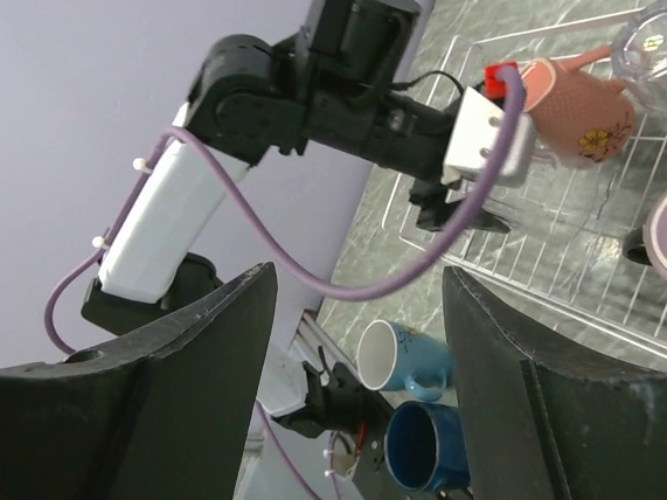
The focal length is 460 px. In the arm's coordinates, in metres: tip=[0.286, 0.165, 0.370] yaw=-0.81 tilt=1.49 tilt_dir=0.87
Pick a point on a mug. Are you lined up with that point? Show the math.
Mug: at (400, 359)
Spot straight below the gripper: right of the image
Offset right in the image: about -0.302 m
Offset up in the image: about 0.077 m
Image right, in the arm's axes = (cos(yaw), sin(yaw)) = (cos(-0.81), sin(-0.81)) = (0.689, -0.724)
Image up, in the arm's axes = (-sin(yaw), cos(yaw)) = (0.724, 0.689)
Move = offset right * image right + offset up * image up = -0.302 * (0.689, -0.724) + 0.077 * (0.724, 0.689) = (-0.152, 0.272) m
New position = tip + move = (0.286, 0.165) + (-0.152, 0.272) = (0.134, 0.437) m
Length of the move = sqrt((-0.152)^2 + 0.272^2) = 0.312 m
Lined up (within 0.02 m)? 0.312 >= 0.02, so no
